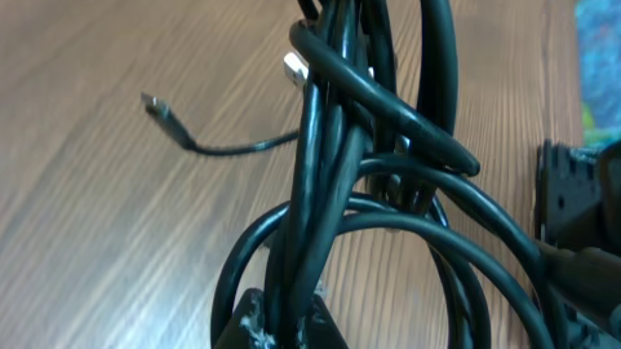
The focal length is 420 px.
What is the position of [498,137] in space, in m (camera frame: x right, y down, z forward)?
(0.227, -0.045, 0.515)

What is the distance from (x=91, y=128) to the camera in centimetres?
42.9

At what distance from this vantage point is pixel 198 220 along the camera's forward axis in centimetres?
39.2

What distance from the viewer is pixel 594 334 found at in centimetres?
35.7

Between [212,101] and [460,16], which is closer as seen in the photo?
[212,101]

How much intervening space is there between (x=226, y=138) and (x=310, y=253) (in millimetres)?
380

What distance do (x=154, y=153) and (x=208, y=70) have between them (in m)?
0.134

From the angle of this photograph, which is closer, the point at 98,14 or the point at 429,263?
the point at 429,263

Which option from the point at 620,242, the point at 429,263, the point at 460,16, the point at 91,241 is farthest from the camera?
the point at 460,16

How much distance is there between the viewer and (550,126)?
1.774 ft

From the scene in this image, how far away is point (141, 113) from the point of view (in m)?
0.450

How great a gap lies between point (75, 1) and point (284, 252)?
1.941ft

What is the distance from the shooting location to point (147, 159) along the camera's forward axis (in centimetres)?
41.9

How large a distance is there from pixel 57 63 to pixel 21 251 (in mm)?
233

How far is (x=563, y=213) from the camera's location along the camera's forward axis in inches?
16.84

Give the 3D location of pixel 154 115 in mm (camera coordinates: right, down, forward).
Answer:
(-171, -64, 451)

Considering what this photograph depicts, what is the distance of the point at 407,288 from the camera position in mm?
390

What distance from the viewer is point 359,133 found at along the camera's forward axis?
0.276 feet

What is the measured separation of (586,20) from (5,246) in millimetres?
953

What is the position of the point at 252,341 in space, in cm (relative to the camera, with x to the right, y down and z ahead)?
(-1.0, 2.8, 7.1)

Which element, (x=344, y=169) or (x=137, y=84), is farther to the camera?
(x=137, y=84)

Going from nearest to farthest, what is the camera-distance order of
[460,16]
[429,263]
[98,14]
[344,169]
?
[344,169] → [429,263] → [98,14] → [460,16]

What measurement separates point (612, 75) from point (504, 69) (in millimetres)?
424
